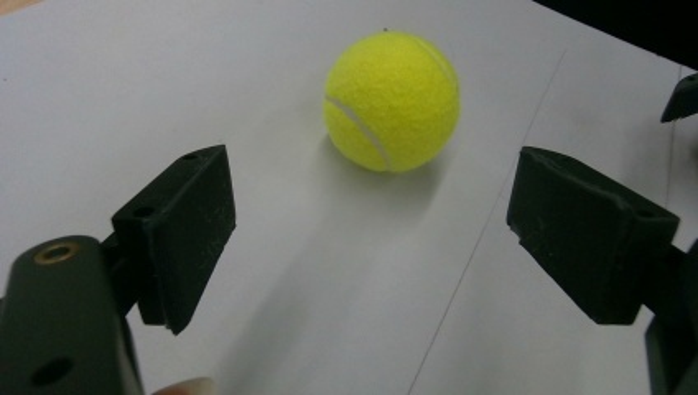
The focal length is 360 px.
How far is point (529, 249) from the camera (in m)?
0.094
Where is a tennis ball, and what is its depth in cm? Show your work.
Pixel: (390, 107)
Endpoints: (390, 32), (390, 170)
Size in the image = 170 - 32 = 138 px
Physical size ≈ 6.1 cm
Distance from the camera = focal length · physical size / size in the image = 360 · 6.1 / 138 = 15.9 cm
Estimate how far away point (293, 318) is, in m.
0.145
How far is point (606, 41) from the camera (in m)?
0.317
